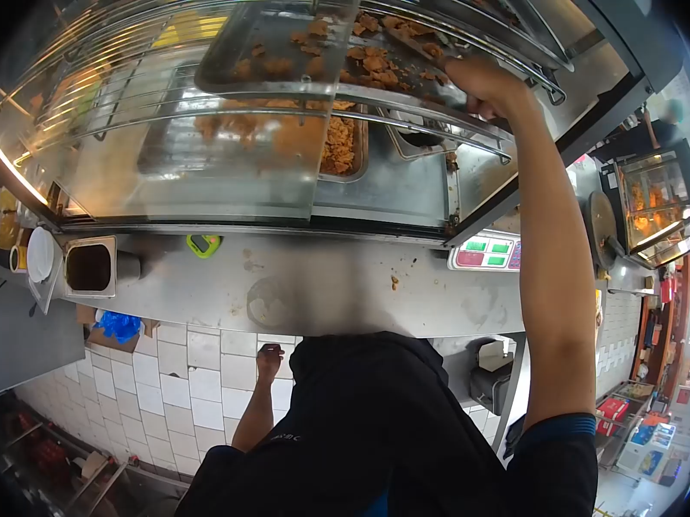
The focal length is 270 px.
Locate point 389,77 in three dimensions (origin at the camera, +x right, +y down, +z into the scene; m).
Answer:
(0.052, -0.217, 0.261)

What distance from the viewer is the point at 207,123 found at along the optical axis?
376 millimetres

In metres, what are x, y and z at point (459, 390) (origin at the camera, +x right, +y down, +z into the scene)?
(0.635, 0.735, 1.248)

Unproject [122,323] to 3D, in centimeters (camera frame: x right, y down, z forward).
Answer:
(-95.2, 26.8, 81.1)

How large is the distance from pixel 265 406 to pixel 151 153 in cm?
55.7

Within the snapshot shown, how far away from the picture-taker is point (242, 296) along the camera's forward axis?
0.507m

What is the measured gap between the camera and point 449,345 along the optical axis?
4.138 feet

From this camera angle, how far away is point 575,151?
193 millimetres

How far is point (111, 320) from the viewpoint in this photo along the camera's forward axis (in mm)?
766

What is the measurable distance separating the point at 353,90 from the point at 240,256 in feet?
1.323

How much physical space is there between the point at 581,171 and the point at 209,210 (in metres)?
1.339

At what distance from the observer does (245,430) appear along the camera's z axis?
1.365 feet

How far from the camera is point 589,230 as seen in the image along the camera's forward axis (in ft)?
2.361

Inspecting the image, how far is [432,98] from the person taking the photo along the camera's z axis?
268 mm

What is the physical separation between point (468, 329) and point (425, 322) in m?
0.129

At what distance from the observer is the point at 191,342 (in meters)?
1.133
